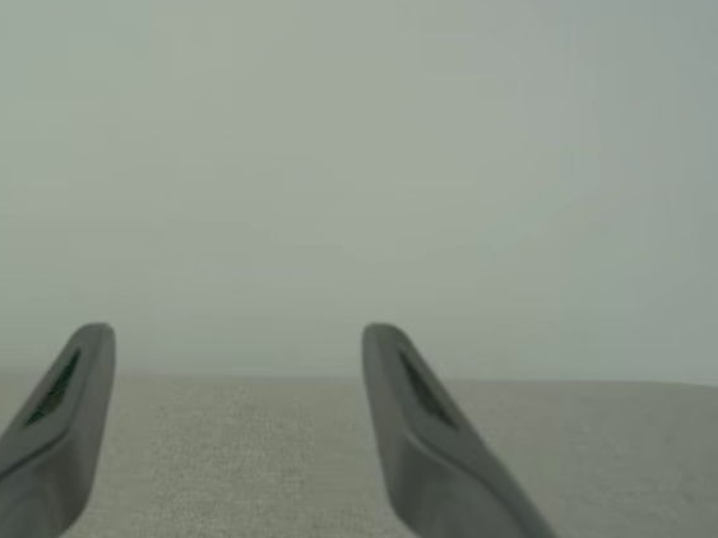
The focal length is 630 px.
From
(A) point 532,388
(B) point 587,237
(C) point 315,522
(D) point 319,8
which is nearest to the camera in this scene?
(C) point 315,522

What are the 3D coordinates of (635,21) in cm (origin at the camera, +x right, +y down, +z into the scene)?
(21.9, -20.0, 56.7)

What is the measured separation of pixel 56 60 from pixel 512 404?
47.5cm

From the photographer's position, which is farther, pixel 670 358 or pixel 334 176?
pixel 670 358

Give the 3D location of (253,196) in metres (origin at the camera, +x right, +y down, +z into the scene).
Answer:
(-0.099, -0.069, 0.584)

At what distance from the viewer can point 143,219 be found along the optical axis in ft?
1.909

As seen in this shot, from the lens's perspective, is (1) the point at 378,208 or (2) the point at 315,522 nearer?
(2) the point at 315,522

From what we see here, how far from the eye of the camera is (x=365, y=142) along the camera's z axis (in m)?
0.578

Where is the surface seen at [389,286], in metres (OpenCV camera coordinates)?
(0.027, 0.016, 0.620)

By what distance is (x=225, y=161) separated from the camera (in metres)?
0.572

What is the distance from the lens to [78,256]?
58.8 centimetres

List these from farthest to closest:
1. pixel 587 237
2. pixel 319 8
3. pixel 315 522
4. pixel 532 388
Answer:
pixel 587 237 → pixel 319 8 → pixel 532 388 → pixel 315 522

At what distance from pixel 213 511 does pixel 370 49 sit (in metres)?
0.405

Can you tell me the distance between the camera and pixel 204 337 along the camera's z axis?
62.2 centimetres

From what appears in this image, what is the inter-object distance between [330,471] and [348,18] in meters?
0.378

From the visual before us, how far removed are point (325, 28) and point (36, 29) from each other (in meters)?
0.257

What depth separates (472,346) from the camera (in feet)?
2.119

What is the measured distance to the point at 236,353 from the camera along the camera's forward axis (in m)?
0.629

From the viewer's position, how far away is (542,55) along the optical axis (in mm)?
569

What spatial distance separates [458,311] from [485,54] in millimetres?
231

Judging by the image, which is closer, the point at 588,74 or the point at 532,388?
the point at 532,388

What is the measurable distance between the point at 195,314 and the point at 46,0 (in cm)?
31.8

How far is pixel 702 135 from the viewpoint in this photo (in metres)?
0.601
